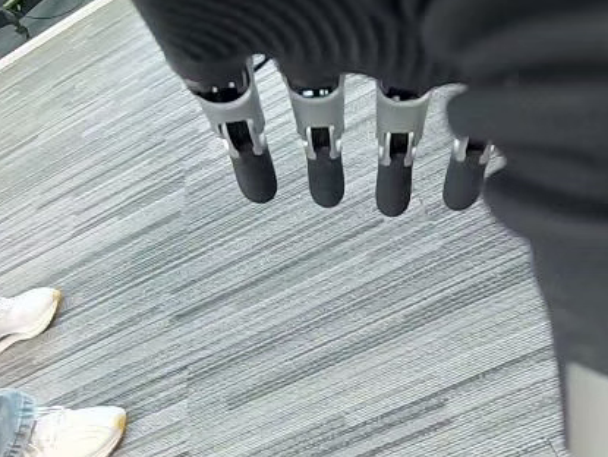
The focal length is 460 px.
point (x=186, y=31) camera range: 86 millimeters
point (x=109, y=163) camera range: 1116 millimeters
point (x=54, y=236) camera range: 1027 millimeters
point (x=575, y=131) camera range: 53 millimeters
point (x=217, y=21) camera range: 82 millimeters
